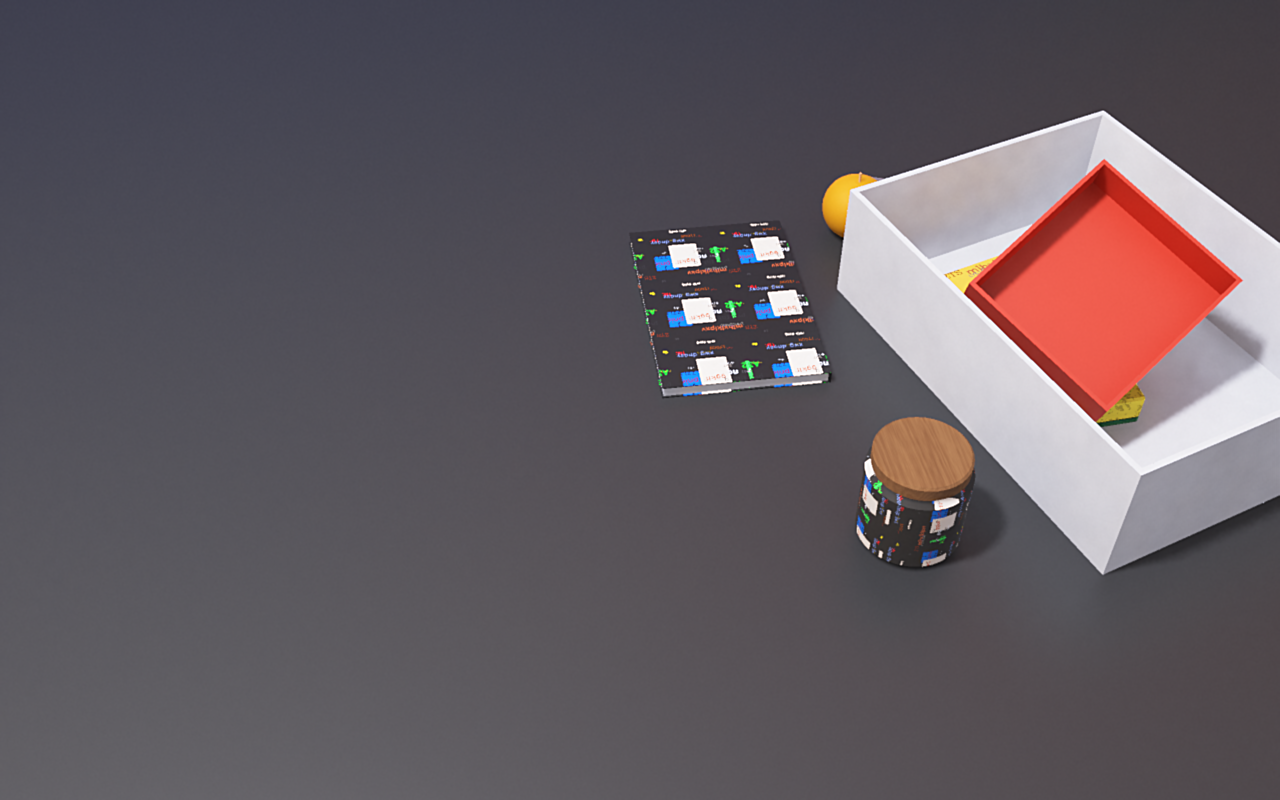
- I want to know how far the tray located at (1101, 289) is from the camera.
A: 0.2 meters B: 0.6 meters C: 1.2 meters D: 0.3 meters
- C
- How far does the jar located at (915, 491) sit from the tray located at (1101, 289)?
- 0.3 meters
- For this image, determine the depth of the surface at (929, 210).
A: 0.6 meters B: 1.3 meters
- B
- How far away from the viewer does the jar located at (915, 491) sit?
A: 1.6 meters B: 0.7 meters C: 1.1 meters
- C
